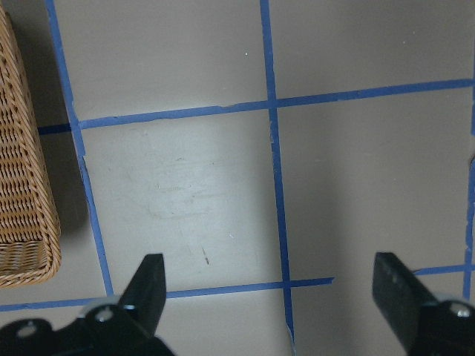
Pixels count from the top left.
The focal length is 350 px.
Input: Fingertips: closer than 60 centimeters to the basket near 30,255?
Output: yes
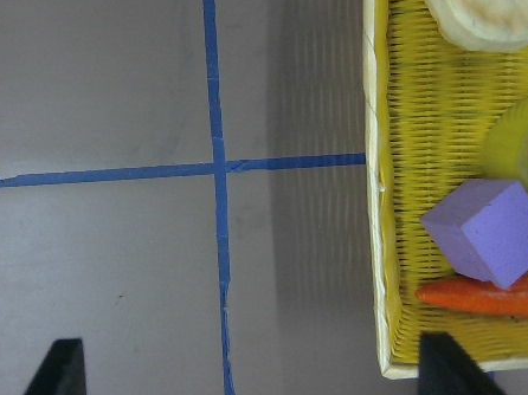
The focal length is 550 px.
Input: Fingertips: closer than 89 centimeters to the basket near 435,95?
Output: yes
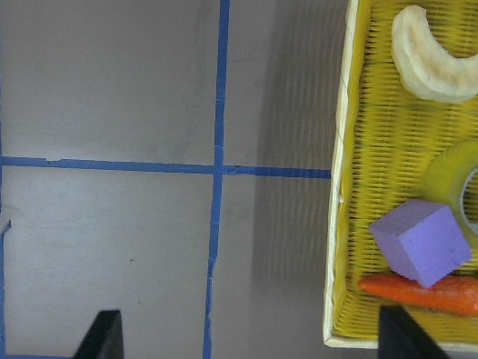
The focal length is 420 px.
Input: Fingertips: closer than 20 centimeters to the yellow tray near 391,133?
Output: no
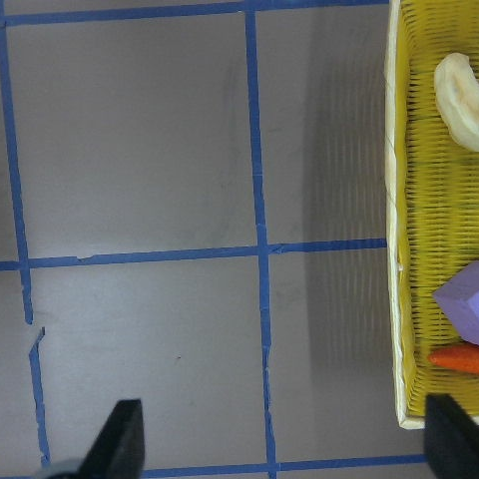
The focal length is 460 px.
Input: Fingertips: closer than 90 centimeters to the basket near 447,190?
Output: yes
